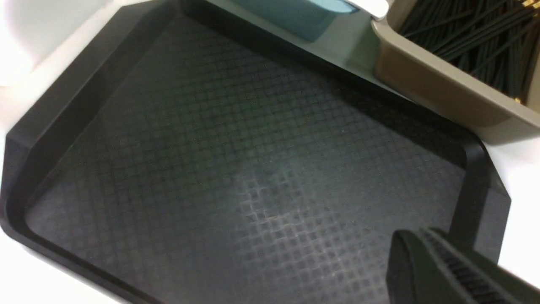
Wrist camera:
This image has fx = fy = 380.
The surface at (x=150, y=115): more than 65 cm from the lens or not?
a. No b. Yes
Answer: a. No
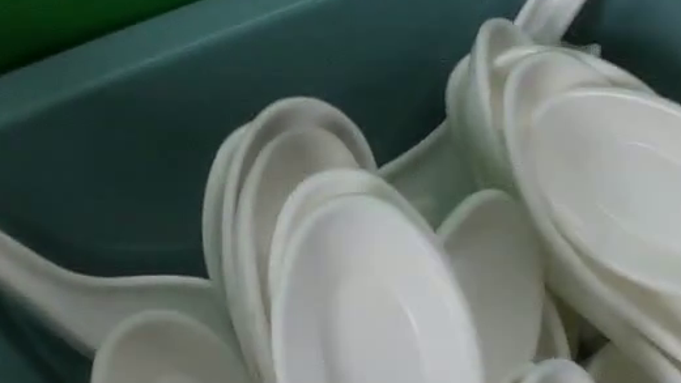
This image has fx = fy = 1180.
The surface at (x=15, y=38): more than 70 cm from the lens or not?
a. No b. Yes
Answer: a. No
